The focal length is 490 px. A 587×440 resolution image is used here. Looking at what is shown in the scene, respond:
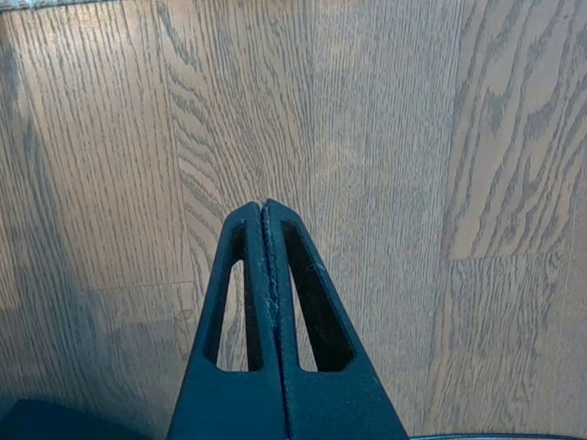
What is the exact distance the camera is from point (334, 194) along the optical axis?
18.62 inches

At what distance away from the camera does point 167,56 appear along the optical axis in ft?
1.350

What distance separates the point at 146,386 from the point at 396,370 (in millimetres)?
282

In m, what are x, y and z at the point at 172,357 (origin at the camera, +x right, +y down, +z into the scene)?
(-0.135, 0.153, 0.521)

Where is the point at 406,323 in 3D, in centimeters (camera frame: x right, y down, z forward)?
(11.7, 11.0, 53.4)

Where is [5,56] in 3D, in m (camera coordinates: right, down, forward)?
(-0.248, -0.142, 0.392)

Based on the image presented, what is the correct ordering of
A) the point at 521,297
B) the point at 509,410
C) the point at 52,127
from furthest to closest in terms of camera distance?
the point at 509,410 > the point at 521,297 > the point at 52,127

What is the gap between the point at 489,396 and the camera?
584mm

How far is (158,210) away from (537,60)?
0.361 m

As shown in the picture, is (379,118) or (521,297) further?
(521,297)

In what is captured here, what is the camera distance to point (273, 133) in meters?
0.446

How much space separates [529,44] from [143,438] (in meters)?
0.545

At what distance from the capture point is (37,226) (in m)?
0.451

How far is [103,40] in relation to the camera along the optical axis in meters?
0.399

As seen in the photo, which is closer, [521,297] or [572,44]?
[572,44]

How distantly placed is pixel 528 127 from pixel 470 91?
0.066 m

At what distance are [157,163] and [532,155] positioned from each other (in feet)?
1.136

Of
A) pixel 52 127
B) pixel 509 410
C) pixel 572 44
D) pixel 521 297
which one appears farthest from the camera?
pixel 509 410

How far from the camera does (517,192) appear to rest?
1.629 feet

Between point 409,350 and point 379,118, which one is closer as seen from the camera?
point 379,118

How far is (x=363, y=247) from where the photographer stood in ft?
1.629

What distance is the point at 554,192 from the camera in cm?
50.3

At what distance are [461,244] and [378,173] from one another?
0.116 metres
